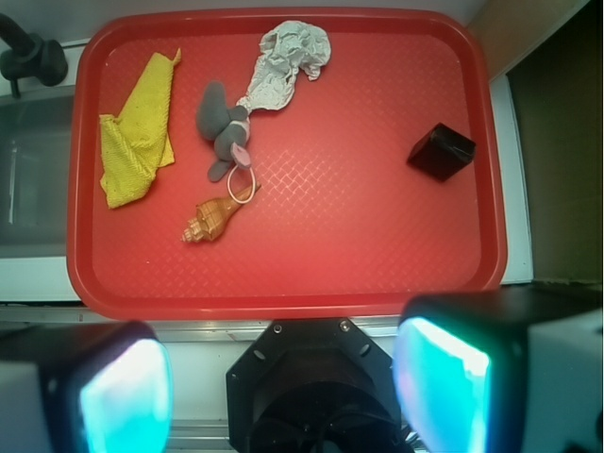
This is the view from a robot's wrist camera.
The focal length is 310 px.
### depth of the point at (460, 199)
30.9 cm

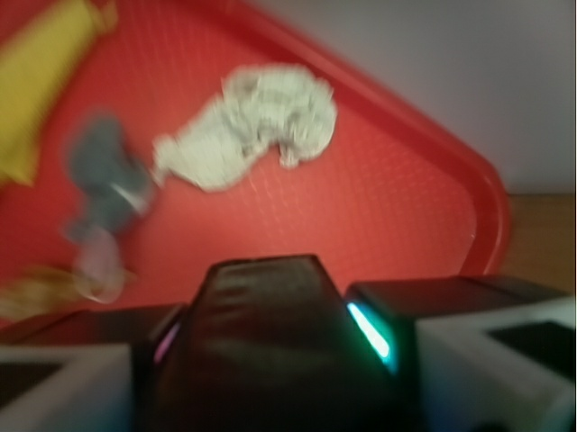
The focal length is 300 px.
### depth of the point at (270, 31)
17.9 cm

